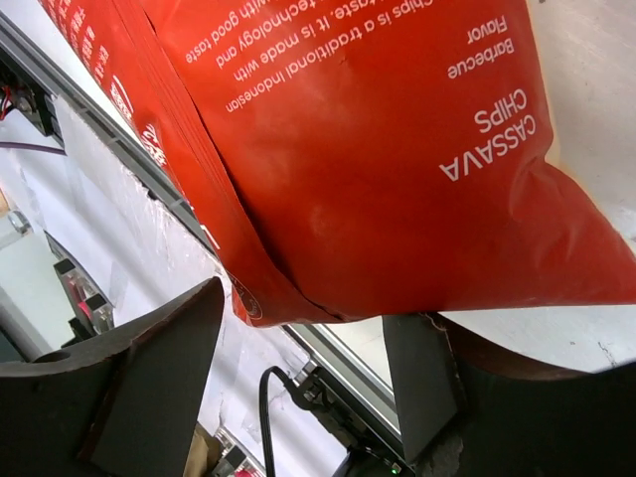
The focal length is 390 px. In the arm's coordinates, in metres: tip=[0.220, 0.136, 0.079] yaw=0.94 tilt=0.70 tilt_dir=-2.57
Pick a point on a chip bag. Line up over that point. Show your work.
Chip bag: at (354, 146)
Spot straight below the gripper: (301, 287)
Offset right in the picture: about 0.026 m
Offset up in the picture: about 0.069 m
Picture right, in the arm's axes = (cos(yaw), sin(yaw)) = (cos(0.94), sin(0.94)) = (0.590, 0.808)
Picture up, in the arm's axes = (-sin(yaw), cos(yaw)) = (-0.808, 0.590)
Move = offset right * picture right + offset up * picture up = 0.026 * (0.590, 0.808) + 0.069 * (-0.808, 0.590) = (-0.040, 0.062) m
Goal = tip + move = (0.220, 0.136) + (-0.040, 0.062) = (0.180, 0.198) m
Length of the move = sqrt((-0.040)^2 + 0.062^2) = 0.074 m
Lined up to begin with (within 0.02 m)? 0.074 >= 0.02, so no
